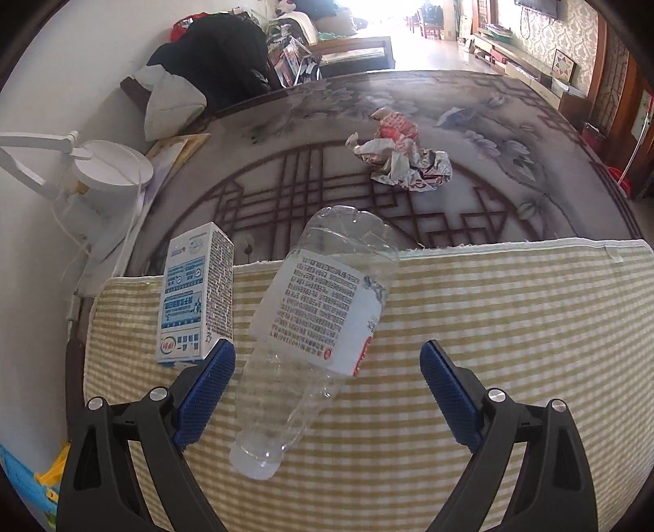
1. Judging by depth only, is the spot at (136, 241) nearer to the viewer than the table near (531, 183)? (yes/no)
no
